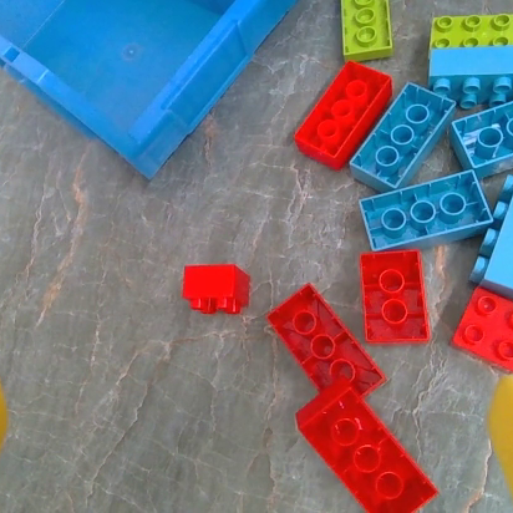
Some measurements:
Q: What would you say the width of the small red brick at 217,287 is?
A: 2.7 centimetres, roughly.
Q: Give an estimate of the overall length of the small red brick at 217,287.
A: Maybe 4.1 centimetres.
